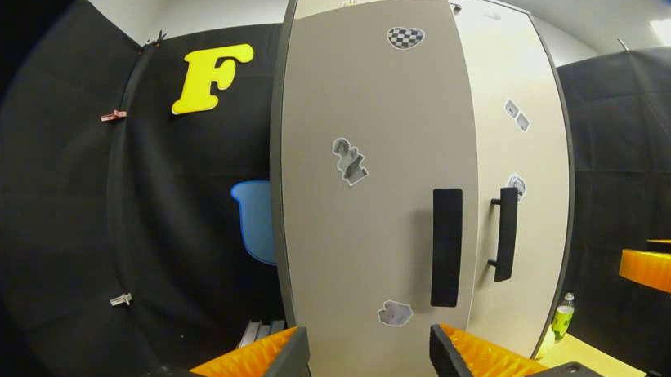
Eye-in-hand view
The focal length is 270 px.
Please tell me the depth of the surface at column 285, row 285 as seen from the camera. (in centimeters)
approx. 39.7 centimeters
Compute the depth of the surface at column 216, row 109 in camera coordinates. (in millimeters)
approx. 865 millimeters
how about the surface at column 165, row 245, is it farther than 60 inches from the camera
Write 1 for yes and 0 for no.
0
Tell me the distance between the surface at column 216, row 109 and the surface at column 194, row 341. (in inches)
approx. 40.0 inches
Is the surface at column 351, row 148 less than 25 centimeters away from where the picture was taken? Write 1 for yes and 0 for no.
0
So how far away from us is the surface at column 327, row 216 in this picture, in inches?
approx. 14.1 inches
